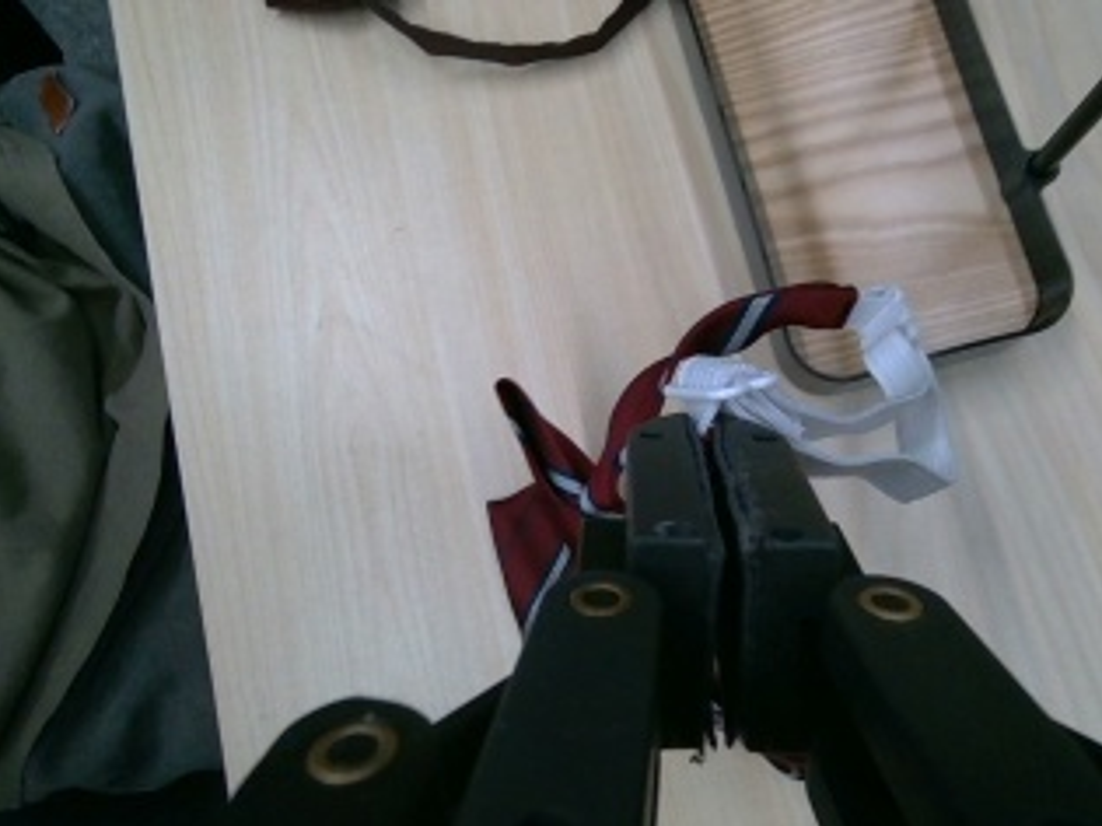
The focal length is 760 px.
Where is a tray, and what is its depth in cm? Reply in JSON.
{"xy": [883, 173], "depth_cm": 28.2}
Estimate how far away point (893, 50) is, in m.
0.29
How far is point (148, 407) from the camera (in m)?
0.35
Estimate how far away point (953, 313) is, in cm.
27.3
